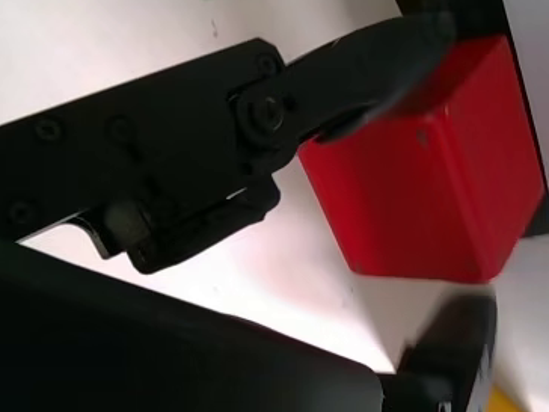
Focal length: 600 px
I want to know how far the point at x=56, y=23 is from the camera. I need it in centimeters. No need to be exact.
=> 28cm
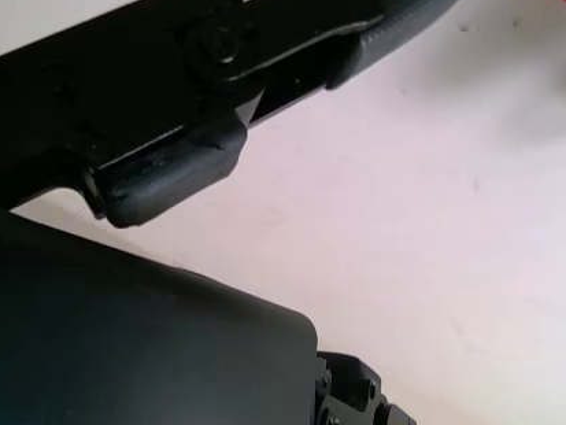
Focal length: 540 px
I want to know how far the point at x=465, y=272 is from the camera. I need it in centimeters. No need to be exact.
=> 47cm
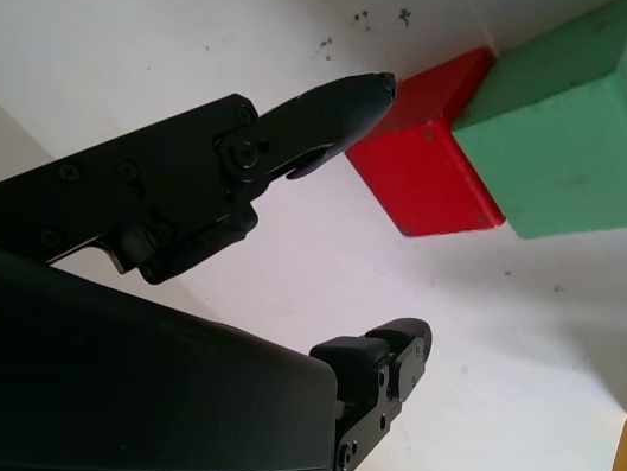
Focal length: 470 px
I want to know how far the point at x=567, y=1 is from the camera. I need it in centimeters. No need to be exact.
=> 15cm
